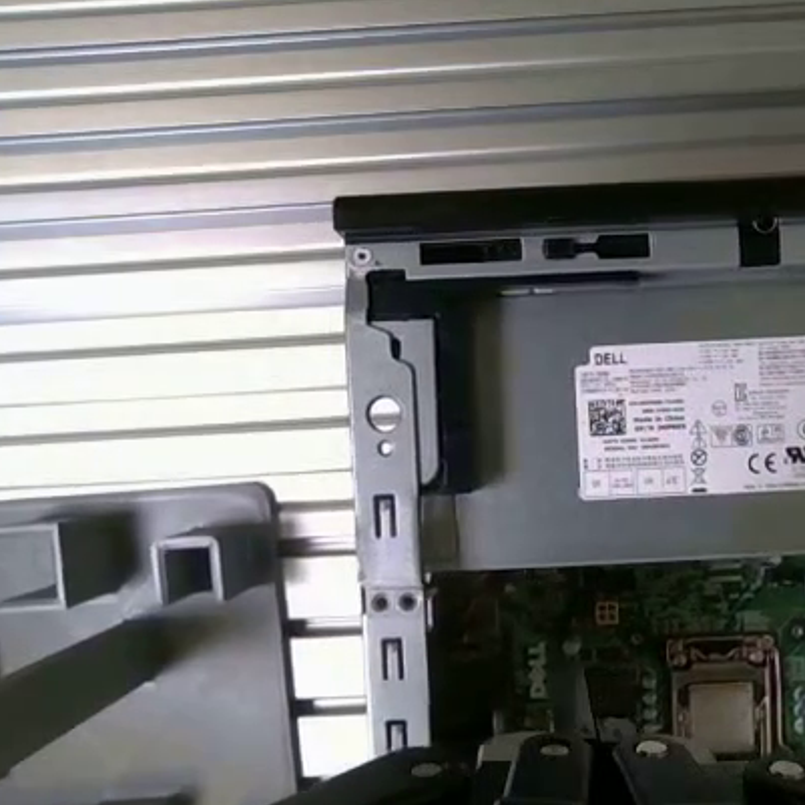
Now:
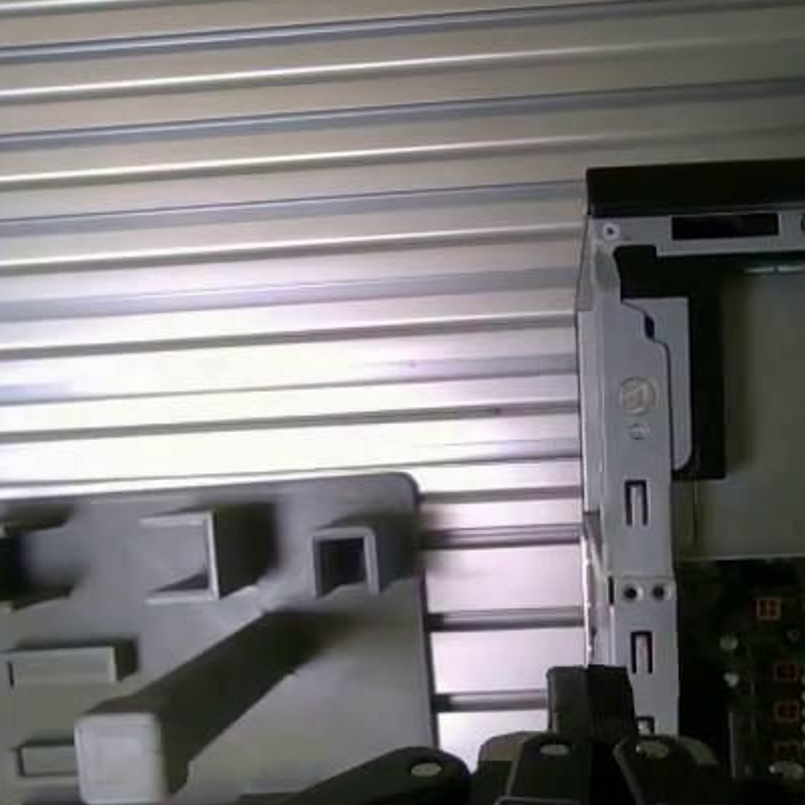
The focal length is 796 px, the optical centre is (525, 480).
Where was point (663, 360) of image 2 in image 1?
[409, 379]
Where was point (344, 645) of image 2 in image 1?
[203, 652]
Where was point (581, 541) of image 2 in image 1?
hidden
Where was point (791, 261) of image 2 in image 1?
[538, 284]
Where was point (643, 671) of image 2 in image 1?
[394, 677]
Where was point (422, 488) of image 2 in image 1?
[279, 498]
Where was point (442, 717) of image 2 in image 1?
[302, 721]
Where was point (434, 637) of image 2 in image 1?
[293, 643]
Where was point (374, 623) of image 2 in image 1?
[234, 630]
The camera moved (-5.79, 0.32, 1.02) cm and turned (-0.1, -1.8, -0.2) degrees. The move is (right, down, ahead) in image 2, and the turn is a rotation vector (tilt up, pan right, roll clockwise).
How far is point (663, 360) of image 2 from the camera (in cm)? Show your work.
Match in image 1: (409, 379)
Lens distortion: small
Corrected for the turn = (409, 379) rotated by (0.1, 1.8, 0.2) degrees = (435, 378)
Disparity in x = 435 − 663 = -228 px
Pixels from centre = 435 − 525 = -90 px
Depth = (focal length × move right − pixels from centre × move ahead) / disparity = (796 × (-5.79) − (-90) × 1.02) / (-228) = (-4608.84 − (-91.8)) / (-228) = -4517.04 / (-228) = 19.8 cm
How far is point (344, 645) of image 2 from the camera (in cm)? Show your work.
Match in image 1: (203, 652)
Lens distortion: small
Corrected for the turn = (203, 652) rotated by (0.1, 1.8, 0.2) degrees = (231, 647)
Disparity in x = 231 − 344 = -113 px
Pixels from centre = 231 − 525 = -294 px
Depth = (focal length × move right − pixels from centre × move ahead) / disparity = (796 × (-5.79) − (-294) × 1.02) / (-113) = (-4608.84 − (-299.88)) / (-113) = -4308.96 / (-113) = 38.1 cm
